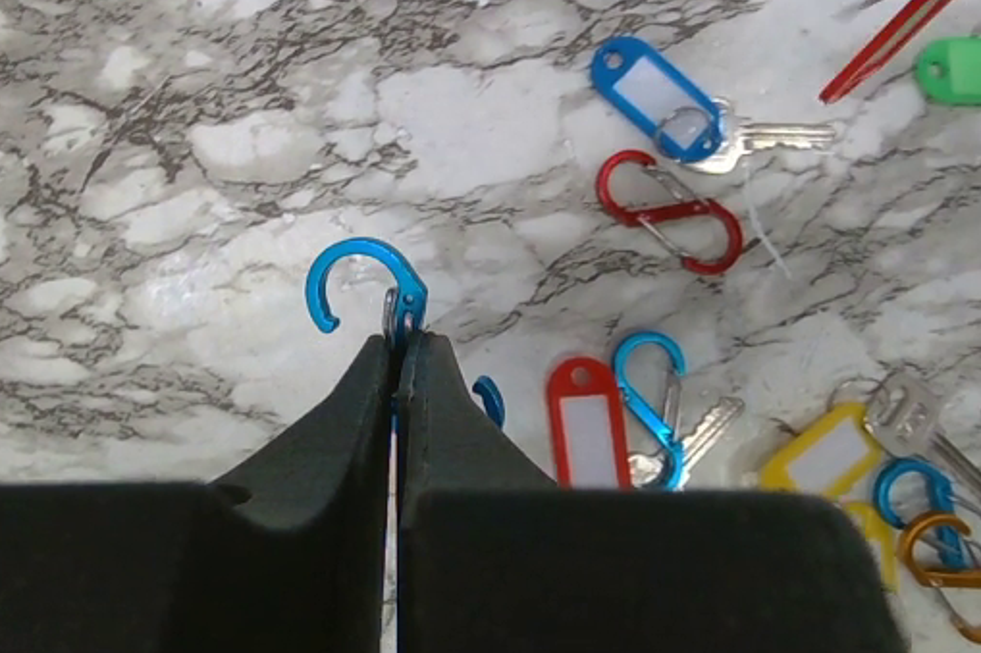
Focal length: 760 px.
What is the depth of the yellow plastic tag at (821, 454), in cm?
23.9
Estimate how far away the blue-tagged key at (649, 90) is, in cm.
24.2
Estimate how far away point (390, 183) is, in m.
0.235
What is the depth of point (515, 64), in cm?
23.8
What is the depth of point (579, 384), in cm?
23.2
